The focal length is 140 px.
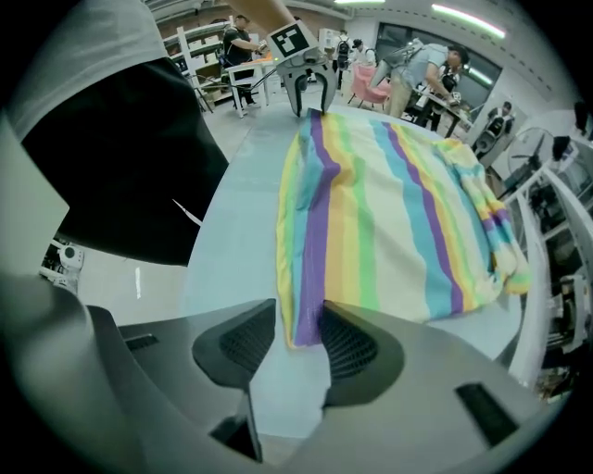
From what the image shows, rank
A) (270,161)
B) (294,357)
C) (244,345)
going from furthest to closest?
1. (270,161)
2. (294,357)
3. (244,345)

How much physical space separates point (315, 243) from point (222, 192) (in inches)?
5.39

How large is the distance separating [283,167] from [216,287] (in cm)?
17.1

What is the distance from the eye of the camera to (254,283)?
11.9 cm

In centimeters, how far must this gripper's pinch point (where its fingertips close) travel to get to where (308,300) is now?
1.8

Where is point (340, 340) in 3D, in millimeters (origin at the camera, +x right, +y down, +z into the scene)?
(28, 72, 81)

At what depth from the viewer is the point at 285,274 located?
0.414ft

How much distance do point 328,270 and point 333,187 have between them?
0.102 meters

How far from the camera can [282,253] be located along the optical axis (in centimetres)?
13.5

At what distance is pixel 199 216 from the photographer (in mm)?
399

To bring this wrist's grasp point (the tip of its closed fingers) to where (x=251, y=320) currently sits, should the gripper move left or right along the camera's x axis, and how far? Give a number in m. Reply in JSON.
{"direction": "left", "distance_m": 0.022}

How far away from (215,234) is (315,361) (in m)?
0.160

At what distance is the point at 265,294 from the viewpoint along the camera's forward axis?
0.115 meters

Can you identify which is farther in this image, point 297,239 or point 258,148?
point 258,148

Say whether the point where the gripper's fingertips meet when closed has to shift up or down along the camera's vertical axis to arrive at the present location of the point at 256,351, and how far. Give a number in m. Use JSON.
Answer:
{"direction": "down", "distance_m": 0.032}

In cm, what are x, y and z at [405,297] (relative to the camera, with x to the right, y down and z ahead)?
(10.3, 6.1, 11.0)

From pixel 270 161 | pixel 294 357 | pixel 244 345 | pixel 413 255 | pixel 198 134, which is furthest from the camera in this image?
pixel 198 134

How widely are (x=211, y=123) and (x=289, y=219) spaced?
287.1 cm

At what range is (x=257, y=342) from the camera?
0.273ft

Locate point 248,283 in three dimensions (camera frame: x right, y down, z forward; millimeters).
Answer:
(-45, 44, 119)

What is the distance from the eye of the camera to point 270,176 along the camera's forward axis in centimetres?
17.9

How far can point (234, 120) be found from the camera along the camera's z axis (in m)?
1.728

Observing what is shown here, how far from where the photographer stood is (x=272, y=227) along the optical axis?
145mm

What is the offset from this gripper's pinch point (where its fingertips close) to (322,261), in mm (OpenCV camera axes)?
(30, -27, 24)

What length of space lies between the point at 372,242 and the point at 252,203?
14.2 cm

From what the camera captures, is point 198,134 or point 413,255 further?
point 198,134

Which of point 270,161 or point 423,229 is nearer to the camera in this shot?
point 423,229
